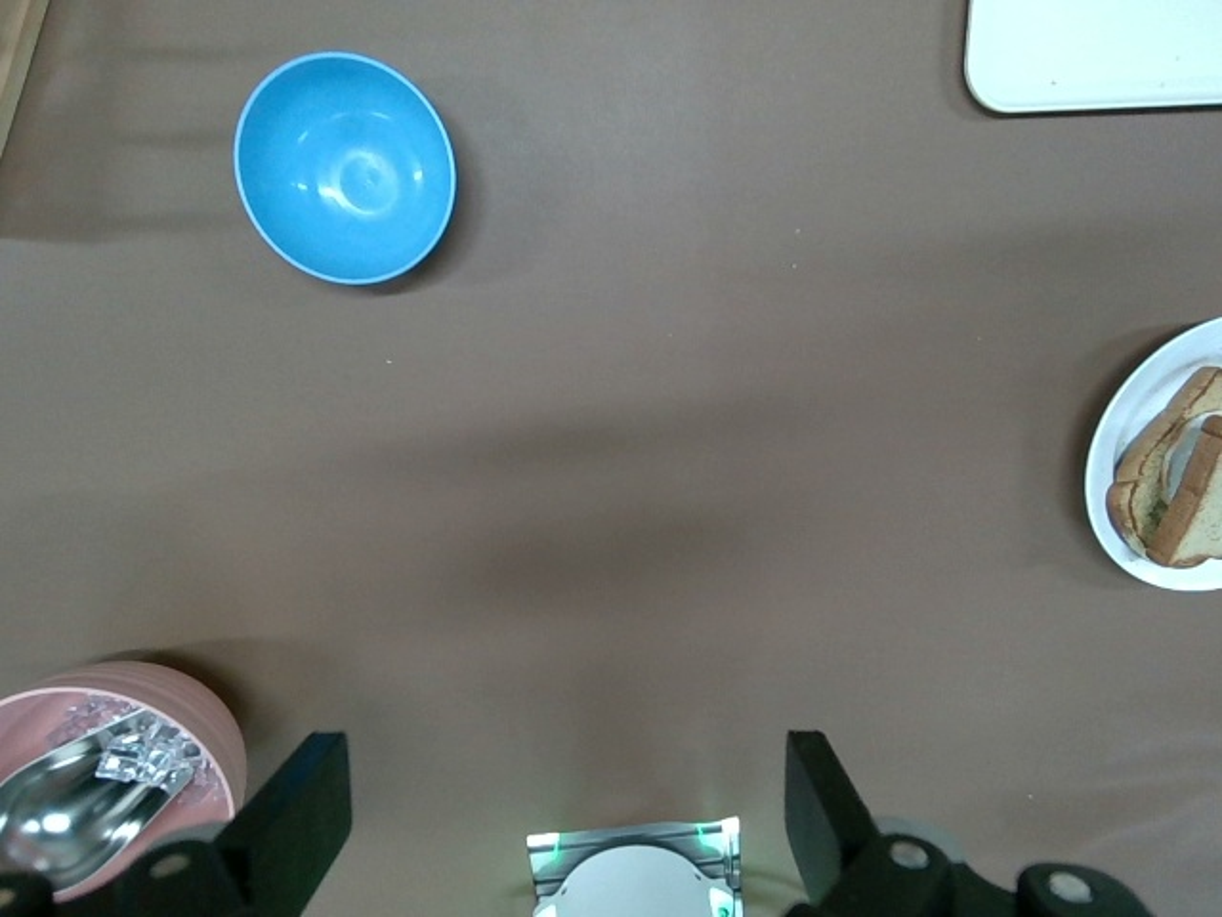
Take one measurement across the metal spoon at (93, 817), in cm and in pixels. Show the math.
True span ≈ 9.4 cm
Endpoints: (49, 754), (118, 853)
Apparent span = √((118 − 49)² + (853 − 754)²) = 121 px
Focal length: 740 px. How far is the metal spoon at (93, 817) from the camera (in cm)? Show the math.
Depth = focal length × true span ÷ apparent span = 740 × 9.4 ÷ 121 = 57.5 cm
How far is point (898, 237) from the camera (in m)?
0.537
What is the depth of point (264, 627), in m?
0.597
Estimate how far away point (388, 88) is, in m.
0.464
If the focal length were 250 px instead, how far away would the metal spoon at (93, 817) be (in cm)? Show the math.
Depth = focal length × true span ÷ apparent span = 250 × 9.4 ÷ 121 = 19.4 cm
